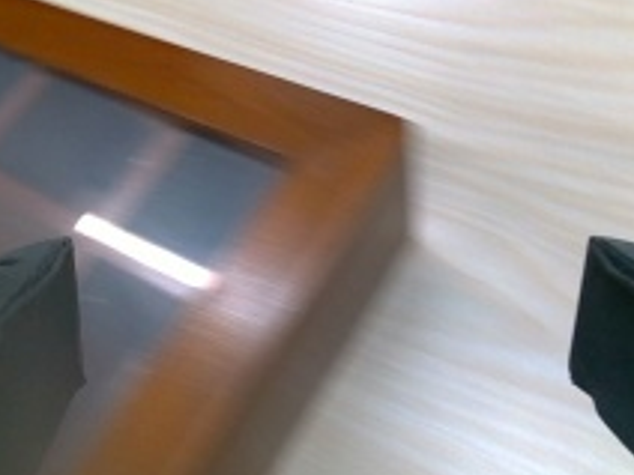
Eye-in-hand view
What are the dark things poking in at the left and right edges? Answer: They look like the fingers of the gripper.
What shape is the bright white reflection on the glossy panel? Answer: A long, thin bar
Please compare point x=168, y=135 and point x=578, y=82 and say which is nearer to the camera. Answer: Point x=168, y=135
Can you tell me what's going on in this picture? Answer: A blurry close-up shows the corner of a brown wooden box with a glossy, see-through top on a pale wood-grain surface, with dark gripper fingers at both sides.
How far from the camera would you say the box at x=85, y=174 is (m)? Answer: 0.209 m
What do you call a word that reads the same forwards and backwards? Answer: A palindrome
